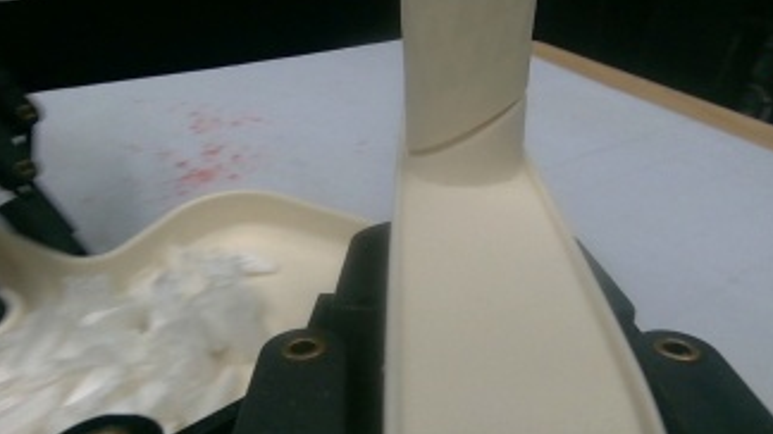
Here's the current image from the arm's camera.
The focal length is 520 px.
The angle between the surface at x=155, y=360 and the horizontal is 5°.
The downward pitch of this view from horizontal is 34°.
